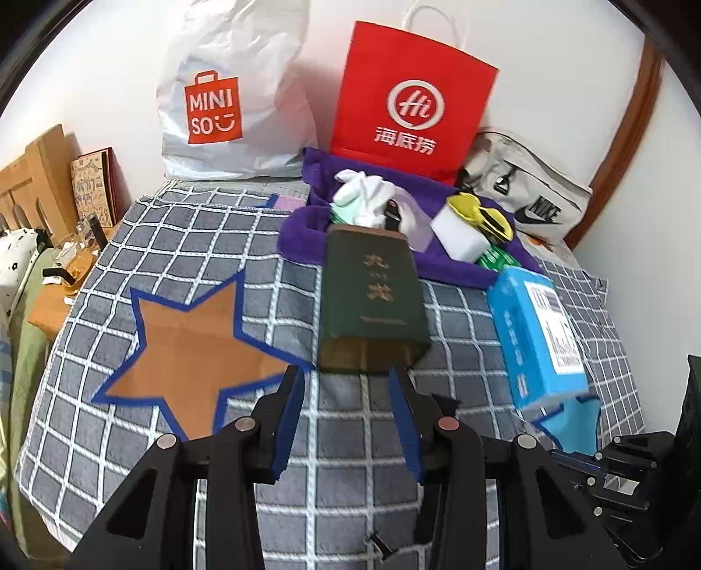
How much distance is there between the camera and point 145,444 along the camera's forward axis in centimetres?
14.4

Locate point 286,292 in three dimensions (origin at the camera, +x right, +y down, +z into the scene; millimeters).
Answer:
(-57, -12, 254)

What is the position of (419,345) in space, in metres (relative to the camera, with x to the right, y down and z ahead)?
(0.052, 0.029, 0.185)

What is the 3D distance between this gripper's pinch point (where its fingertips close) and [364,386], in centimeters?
9.5

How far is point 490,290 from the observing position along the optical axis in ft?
0.998

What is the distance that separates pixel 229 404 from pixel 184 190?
0.314 meters

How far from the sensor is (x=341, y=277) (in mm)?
202

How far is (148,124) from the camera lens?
369 millimetres

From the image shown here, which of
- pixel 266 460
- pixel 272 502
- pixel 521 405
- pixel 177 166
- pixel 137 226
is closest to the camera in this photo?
pixel 266 460

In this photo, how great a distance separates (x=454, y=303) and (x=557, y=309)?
0.134 m

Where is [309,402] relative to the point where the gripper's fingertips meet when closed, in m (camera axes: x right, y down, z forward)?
(-0.029, 0.042, 0.070)

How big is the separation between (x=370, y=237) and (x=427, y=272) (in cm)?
9.2

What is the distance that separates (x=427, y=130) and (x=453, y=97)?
7.5cm

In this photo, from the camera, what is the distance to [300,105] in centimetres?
29.8

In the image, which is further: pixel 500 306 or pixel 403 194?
pixel 403 194

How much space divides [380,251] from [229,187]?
10.52 inches

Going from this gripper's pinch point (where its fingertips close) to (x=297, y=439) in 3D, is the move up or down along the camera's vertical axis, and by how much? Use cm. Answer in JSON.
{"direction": "down", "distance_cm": 6.6}

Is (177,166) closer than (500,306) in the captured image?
No

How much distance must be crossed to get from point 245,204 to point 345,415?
0.289 meters

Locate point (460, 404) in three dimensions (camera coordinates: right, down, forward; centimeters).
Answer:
(10.6, 9.2, 22.3)

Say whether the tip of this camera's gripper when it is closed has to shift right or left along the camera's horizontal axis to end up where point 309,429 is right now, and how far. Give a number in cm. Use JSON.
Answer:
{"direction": "left", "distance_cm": 2.8}

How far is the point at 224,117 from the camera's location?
25.2 cm

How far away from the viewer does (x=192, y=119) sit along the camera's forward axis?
0.251 metres

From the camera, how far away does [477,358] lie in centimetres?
25.6

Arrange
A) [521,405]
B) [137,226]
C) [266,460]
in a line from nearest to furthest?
[266,460]
[521,405]
[137,226]

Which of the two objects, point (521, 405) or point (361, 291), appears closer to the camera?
point (361, 291)

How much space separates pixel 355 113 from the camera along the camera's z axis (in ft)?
1.095
